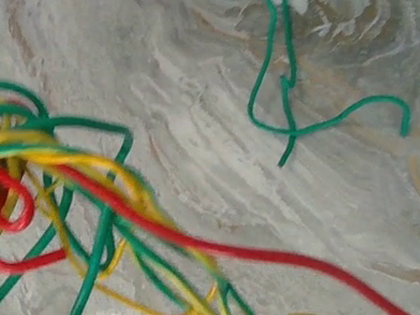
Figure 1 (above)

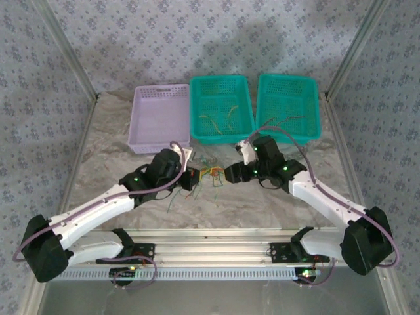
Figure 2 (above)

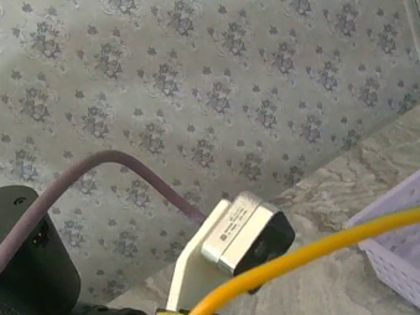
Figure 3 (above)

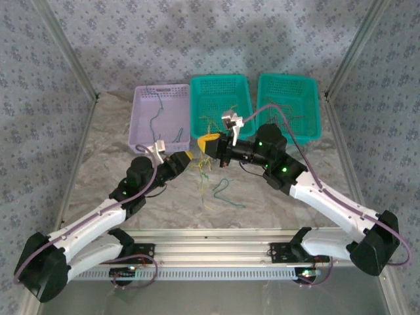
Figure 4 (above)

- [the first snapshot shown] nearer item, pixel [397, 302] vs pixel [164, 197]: pixel [397, 302]
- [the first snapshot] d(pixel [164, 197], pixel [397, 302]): 12 cm
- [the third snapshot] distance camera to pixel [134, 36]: 65 cm
